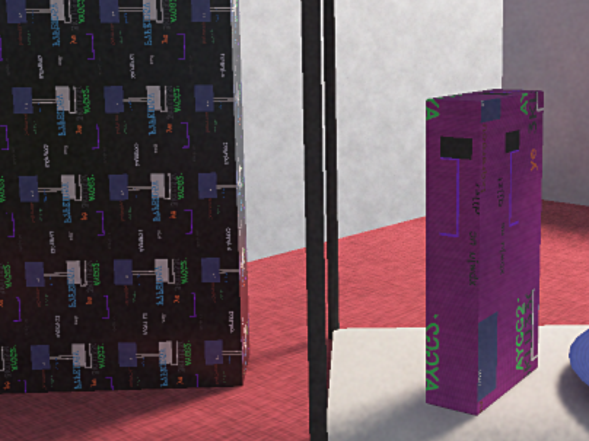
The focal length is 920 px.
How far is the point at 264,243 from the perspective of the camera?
9.690 ft

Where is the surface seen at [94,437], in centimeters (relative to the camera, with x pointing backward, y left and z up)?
(-54.2, 11.3, -12.3)

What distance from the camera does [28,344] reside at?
0.602m

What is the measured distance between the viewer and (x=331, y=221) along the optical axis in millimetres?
666

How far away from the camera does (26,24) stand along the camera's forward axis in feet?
1.834

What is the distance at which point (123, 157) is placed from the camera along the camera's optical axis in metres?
0.575

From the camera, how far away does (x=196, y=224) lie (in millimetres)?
582

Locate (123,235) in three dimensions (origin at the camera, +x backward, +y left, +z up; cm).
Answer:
(-58.5, 10.6, -0.9)

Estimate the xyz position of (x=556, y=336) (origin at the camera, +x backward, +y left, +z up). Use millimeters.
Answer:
(-651, -188, -84)

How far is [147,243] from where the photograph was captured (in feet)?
1.922

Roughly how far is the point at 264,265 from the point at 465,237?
1.337ft

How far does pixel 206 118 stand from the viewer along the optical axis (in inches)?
22.36

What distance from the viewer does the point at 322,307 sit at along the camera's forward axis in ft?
1.361
